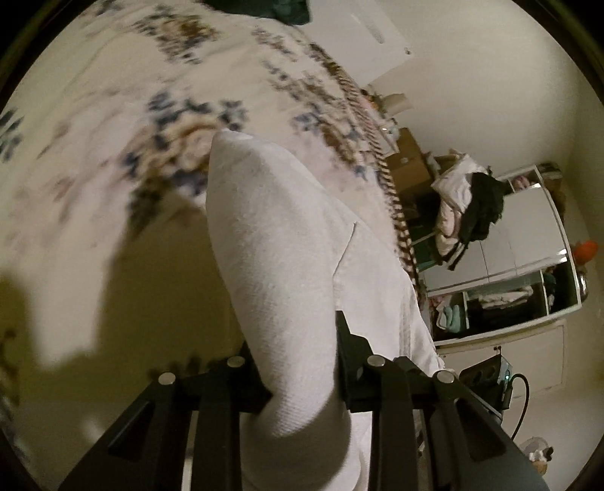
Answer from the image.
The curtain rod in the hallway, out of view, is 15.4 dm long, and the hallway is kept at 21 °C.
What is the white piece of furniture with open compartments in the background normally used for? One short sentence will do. It is normally used for storing clothes and other belongings.
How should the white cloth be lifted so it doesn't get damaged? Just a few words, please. Pinch gently, lift slowly
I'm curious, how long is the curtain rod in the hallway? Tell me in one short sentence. The curtain rod in the hallway is 15.4 dm long.
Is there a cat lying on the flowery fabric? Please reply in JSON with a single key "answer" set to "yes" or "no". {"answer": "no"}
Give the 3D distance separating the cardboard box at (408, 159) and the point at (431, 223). Close to 0.58 meters.
